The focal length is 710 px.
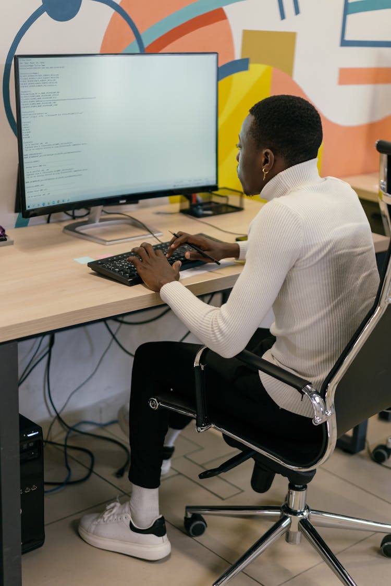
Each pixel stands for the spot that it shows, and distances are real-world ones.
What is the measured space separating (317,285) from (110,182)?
88cm

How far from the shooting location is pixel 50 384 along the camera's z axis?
2492mm

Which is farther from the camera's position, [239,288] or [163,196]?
[163,196]

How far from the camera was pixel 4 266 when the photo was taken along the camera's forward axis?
1854 mm

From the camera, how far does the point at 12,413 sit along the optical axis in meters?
1.55

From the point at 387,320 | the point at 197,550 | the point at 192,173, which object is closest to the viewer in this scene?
the point at 387,320

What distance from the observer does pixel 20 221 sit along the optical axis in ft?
7.30

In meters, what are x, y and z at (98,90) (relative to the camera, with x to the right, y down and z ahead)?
(-0.28, -0.59, 2.05)

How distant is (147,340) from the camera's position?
2.76 m

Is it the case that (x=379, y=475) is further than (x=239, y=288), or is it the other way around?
(x=379, y=475)

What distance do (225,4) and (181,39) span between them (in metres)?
0.24

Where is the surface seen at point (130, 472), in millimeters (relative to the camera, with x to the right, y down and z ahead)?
(-177, 484, 1908)

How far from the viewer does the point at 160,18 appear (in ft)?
7.75

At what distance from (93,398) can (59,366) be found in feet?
0.72

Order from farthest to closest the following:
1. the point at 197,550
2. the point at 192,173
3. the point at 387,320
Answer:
the point at 192,173 → the point at 197,550 → the point at 387,320

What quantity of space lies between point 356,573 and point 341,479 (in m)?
0.48

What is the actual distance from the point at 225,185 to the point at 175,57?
0.67m

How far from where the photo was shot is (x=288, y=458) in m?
1.58

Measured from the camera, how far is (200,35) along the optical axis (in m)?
2.48

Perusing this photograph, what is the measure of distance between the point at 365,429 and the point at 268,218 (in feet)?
4.39

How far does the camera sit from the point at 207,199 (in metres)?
2.62

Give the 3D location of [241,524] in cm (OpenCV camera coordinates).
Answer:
(14, 69, 211)
